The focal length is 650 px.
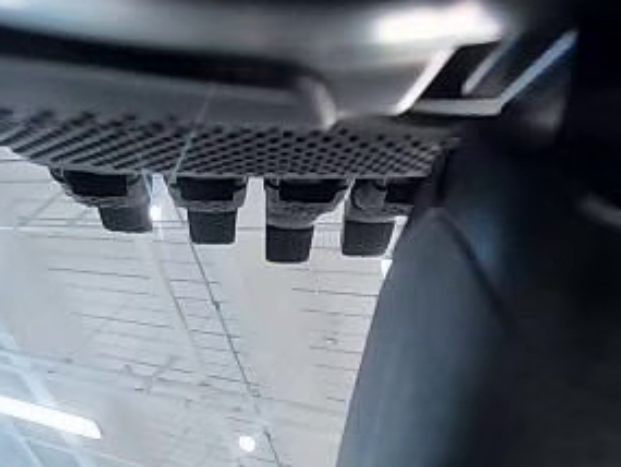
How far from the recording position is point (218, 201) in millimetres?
142

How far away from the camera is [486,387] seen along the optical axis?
5.0 cm

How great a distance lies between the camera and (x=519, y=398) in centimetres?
4.9

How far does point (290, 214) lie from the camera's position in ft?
0.49

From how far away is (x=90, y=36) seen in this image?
0.05 meters

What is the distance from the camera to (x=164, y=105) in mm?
58

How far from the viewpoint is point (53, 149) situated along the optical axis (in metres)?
0.09

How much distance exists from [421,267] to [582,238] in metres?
0.01

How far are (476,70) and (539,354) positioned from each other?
0.03 m

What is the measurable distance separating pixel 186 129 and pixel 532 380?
0.04m

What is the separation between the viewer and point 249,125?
0.06 meters

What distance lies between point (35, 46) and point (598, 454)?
0.172 feet

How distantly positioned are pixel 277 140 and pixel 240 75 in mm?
33

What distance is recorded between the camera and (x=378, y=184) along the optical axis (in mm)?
136

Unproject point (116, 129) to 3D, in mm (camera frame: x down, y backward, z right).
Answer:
(-12, -76, -23)

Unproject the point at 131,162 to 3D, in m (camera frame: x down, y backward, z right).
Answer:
(-0.010, -0.095, -0.026)

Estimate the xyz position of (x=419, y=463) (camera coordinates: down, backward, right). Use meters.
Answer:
(0.019, -0.052, 0.009)
